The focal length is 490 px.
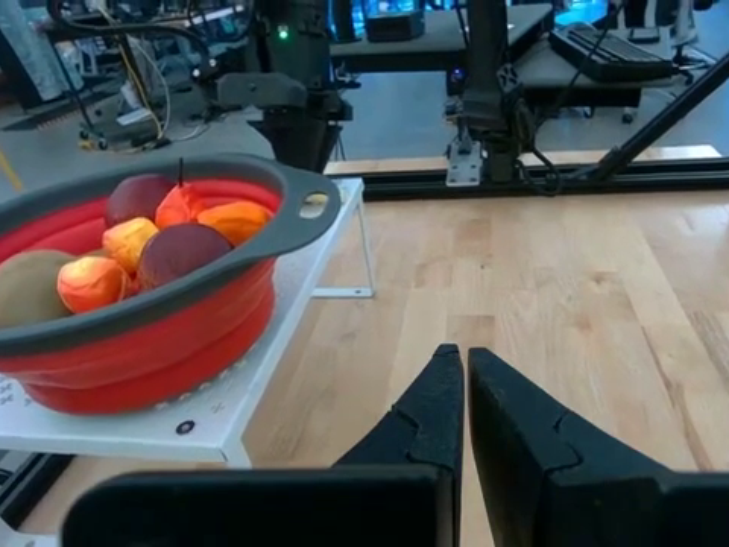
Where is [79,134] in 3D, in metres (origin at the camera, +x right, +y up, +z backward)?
(-2.617, 1.286, -4.816)

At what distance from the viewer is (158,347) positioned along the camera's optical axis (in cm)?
22.4

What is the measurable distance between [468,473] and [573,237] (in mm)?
362

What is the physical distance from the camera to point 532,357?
1.428 feet

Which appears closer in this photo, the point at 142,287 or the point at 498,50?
the point at 142,287

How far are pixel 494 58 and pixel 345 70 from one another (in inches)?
27.00

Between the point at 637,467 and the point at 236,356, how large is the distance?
0.787ft

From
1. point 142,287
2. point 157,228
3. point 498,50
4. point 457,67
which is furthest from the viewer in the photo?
point 457,67

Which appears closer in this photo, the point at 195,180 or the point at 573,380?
the point at 195,180

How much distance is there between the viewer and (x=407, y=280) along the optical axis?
22.55 inches

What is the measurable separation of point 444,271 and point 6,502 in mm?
442

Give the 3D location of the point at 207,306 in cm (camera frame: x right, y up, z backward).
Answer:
(-6.9, -1.4, -22.4)

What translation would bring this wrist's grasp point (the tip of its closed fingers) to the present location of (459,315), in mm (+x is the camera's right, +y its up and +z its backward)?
(78, -23, -398)

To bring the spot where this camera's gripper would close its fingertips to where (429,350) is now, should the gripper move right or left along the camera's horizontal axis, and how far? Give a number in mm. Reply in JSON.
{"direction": "right", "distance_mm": 42}

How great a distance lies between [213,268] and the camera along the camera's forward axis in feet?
0.694

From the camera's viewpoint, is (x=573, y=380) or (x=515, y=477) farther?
(x=573, y=380)

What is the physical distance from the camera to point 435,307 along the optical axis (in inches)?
20.58

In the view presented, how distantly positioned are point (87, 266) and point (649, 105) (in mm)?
1100

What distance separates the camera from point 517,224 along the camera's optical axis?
64.5 cm

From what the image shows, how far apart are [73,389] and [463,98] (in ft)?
1.907

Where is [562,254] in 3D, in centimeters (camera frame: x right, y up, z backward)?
(23.8, 2.3, -56.9)

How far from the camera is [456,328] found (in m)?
0.488

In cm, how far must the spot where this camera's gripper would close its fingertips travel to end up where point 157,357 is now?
16.8

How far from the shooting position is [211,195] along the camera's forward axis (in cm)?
35.3

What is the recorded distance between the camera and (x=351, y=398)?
432 mm

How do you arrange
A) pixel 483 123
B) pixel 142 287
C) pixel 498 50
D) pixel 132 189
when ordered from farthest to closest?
pixel 483 123 → pixel 498 50 → pixel 132 189 → pixel 142 287

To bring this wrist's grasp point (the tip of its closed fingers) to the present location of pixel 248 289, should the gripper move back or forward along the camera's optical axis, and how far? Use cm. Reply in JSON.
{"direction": "forward", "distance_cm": 13.9}
